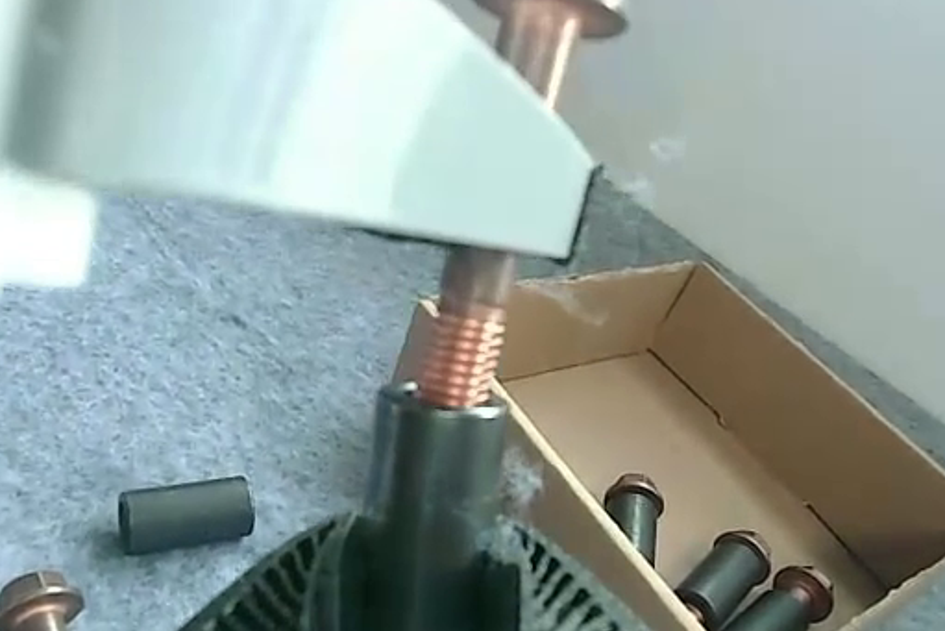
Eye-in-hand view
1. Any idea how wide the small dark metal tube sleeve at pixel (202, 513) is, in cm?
Just about 1.7 centimeters.
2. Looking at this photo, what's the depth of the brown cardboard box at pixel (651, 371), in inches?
It's 14.9 inches away.
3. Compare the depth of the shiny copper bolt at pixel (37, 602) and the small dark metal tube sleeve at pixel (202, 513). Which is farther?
The small dark metal tube sleeve is deeper.
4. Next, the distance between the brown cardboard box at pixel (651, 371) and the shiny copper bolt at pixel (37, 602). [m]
Looks like 0.265 meters.
